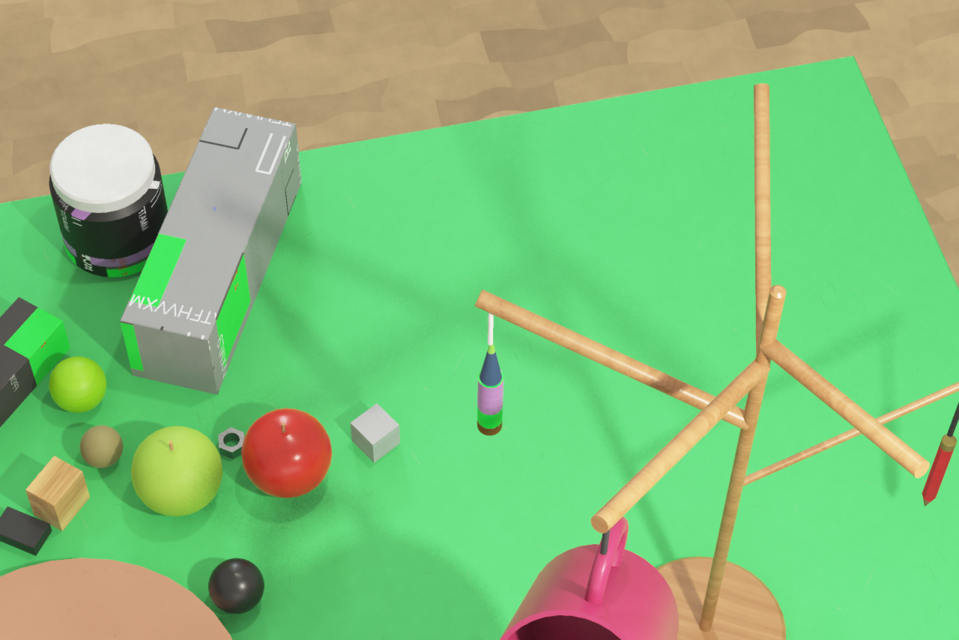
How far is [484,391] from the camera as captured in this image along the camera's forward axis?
129.0 cm

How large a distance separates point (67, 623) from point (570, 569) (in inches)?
18.35

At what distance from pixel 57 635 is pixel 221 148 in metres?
0.406

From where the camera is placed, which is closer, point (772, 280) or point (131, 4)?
point (772, 280)

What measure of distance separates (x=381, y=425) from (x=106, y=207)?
27.0 centimetres

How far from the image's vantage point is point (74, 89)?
9.376ft

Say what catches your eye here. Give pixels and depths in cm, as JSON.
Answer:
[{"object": "marker", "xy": [490, 395], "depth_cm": 129.2}, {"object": "ball", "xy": [101, 447], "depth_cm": 151.7}]

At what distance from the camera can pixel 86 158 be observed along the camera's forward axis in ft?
5.202

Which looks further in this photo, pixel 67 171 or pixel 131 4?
pixel 131 4

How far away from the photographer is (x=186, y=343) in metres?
1.528

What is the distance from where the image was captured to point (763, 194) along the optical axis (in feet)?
3.901

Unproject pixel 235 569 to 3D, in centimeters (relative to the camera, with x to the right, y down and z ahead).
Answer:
(-17.2, 17.5, 144.8)

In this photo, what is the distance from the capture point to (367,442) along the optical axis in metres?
1.530

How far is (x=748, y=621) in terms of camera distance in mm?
1456

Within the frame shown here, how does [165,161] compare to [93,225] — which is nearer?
[93,225]

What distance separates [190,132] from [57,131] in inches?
7.18

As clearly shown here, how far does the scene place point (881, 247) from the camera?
1.665m

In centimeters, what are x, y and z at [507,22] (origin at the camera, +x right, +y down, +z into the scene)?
(4.0, -42.4, 293.6)
